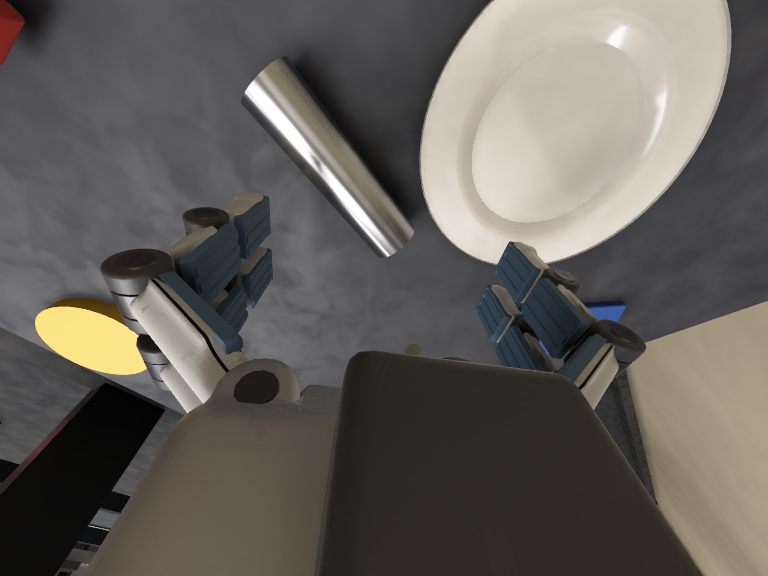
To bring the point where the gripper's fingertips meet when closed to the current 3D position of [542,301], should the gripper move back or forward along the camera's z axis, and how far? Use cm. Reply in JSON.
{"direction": "back", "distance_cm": 3.6}

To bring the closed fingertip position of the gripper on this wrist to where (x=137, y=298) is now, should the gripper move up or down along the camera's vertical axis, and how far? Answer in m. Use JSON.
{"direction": "down", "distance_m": 0.018}

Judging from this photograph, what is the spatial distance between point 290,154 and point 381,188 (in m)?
0.052

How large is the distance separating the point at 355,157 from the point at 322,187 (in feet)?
0.080

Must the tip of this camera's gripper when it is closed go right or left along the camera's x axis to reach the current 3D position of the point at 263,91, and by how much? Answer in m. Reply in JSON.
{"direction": "left", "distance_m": 0.056}

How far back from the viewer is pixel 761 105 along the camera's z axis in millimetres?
157

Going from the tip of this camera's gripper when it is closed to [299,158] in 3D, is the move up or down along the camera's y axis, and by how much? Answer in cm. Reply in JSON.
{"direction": "up", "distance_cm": 5.3}

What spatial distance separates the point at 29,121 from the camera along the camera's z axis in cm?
15.9

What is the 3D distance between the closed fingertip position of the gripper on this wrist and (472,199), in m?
0.077

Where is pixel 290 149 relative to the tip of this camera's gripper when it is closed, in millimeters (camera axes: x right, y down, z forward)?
(-50, -57, -7)

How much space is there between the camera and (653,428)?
1.481 meters

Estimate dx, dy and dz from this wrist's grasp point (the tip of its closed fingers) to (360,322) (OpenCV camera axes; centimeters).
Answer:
(-2.3, 4.7, 10.5)

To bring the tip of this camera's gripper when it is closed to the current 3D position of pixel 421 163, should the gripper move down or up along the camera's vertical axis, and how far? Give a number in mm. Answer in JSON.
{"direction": "up", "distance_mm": 59}

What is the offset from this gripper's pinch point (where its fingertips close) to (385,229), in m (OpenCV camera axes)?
(0.000, -0.020, 0.017)

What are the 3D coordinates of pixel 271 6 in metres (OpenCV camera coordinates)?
(-0.054, -0.135, 0.132)

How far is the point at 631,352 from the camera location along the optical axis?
85 mm

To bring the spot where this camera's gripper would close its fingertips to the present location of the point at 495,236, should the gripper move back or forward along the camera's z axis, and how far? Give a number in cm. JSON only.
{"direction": "forward", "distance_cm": 4.3}

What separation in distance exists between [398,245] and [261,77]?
4.16 inches

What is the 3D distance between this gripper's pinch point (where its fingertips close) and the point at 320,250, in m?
0.080

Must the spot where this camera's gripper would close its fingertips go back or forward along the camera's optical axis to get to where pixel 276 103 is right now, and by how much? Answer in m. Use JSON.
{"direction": "back", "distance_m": 0.021}
